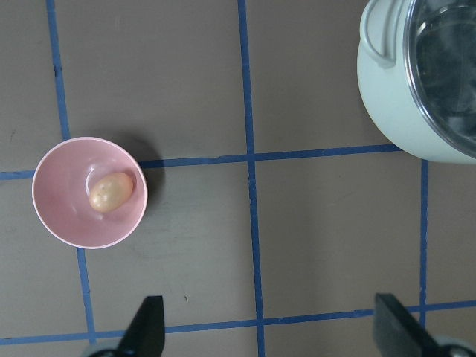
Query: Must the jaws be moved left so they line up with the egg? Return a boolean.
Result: True
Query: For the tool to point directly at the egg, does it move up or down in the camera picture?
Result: Up.
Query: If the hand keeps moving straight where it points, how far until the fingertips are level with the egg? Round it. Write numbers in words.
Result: Eleven inches.
